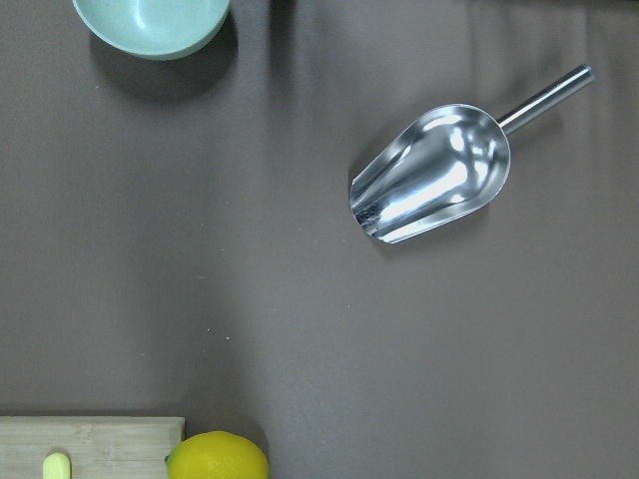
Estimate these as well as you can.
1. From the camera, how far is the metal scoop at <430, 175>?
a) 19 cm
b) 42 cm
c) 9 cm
b)
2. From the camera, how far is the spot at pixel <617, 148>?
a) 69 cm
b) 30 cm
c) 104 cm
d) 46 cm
d)
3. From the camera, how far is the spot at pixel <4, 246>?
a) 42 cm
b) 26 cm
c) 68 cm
a)
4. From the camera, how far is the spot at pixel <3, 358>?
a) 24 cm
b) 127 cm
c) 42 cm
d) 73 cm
c)
